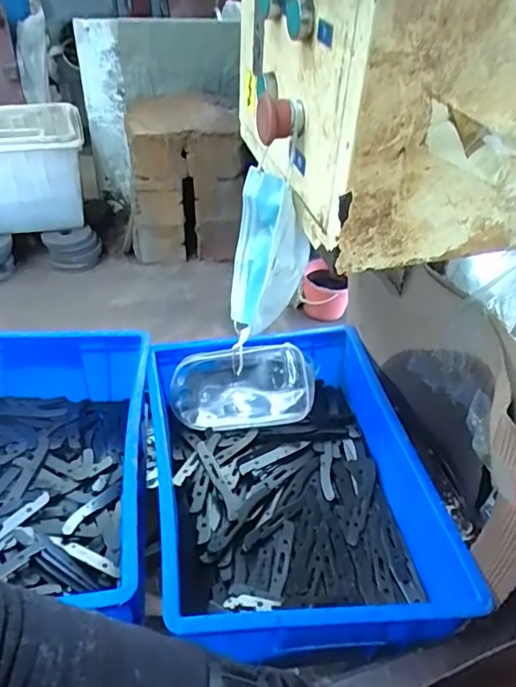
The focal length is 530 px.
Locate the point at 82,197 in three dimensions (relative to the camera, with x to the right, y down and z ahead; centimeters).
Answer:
(-74.8, -62.5, 228.5)

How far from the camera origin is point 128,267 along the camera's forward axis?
2.119 metres

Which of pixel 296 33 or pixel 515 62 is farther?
pixel 296 33

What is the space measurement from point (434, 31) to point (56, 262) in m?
2.089

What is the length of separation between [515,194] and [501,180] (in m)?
0.023

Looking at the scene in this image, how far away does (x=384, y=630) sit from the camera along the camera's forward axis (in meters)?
0.487

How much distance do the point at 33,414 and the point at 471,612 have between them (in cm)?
60.1

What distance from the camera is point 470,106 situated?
0.354 meters

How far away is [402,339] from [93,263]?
179.5 cm

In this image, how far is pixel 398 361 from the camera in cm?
67.6

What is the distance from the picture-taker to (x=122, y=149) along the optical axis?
2189 millimetres

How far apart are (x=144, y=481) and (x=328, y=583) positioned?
277 millimetres

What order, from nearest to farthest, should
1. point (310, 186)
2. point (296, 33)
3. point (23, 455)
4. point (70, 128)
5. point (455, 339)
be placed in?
point (296, 33)
point (310, 186)
point (455, 339)
point (23, 455)
point (70, 128)

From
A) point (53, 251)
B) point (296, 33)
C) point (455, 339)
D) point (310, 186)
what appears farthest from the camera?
point (53, 251)

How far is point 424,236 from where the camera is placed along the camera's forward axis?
16.54 inches

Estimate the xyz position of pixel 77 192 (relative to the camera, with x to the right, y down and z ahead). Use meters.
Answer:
(-0.768, -0.642, 2.272)

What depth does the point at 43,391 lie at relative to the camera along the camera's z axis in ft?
2.631

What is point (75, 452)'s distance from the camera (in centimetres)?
72.2

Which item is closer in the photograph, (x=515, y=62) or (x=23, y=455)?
(x=515, y=62)

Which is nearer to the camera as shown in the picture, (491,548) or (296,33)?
(296,33)

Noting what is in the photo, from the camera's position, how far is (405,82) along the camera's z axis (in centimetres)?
33.0

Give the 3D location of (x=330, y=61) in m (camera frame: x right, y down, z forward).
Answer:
(0.049, -0.192, 0.364)

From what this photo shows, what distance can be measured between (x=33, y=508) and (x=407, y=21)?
60.1cm
